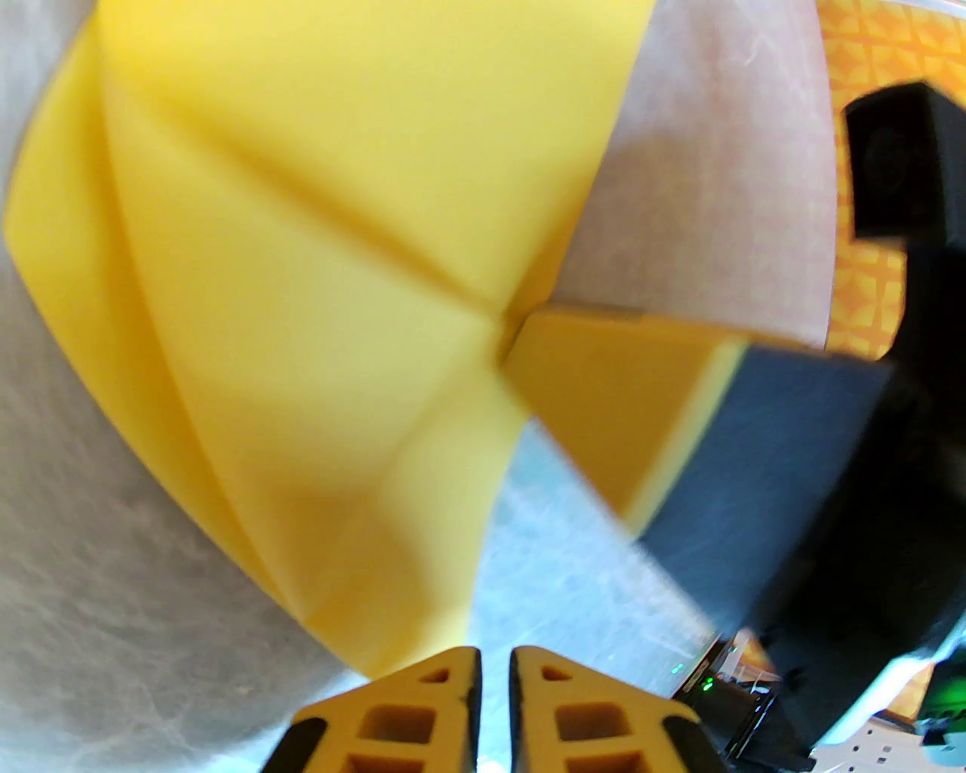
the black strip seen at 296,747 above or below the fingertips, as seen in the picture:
below
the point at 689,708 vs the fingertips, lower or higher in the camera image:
lower
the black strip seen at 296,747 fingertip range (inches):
1.7
